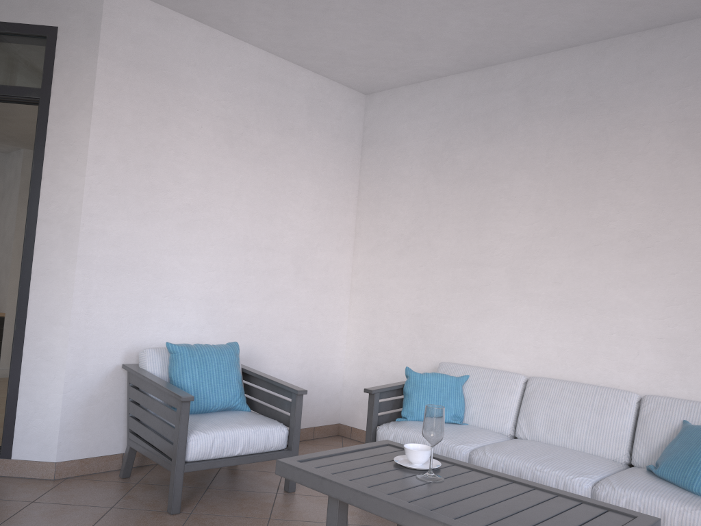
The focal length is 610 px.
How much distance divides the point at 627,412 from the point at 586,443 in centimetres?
28

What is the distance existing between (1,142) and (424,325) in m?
5.44

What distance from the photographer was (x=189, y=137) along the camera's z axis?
4003mm

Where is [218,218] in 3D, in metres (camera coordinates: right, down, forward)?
(-0.91, -0.30, 4.17)

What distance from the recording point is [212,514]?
122 inches

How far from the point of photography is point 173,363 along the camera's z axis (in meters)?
3.57

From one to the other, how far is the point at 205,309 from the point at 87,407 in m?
0.95

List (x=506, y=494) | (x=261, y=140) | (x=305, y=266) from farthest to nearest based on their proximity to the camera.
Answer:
(x=305, y=266)
(x=261, y=140)
(x=506, y=494)

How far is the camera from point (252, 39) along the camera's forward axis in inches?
167

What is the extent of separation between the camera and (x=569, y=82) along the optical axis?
13.0ft

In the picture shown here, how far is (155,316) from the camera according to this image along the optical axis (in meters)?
3.85

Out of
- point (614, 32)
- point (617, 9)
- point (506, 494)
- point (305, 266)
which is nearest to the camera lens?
point (506, 494)

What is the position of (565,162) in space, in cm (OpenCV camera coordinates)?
(139, -65, 393)

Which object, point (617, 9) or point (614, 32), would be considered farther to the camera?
point (614, 32)

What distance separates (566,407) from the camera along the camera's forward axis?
3.51 m

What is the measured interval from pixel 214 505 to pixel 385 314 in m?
2.09

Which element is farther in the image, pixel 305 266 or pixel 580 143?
pixel 305 266

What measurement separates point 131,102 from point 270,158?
1.10 meters

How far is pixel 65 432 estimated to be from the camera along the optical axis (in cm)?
346

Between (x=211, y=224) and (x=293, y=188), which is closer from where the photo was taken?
(x=211, y=224)

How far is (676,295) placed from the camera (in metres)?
3.41

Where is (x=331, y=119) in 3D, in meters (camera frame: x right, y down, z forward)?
(-0.15, -1.17, 4.94)

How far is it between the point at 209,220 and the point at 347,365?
1.76 m
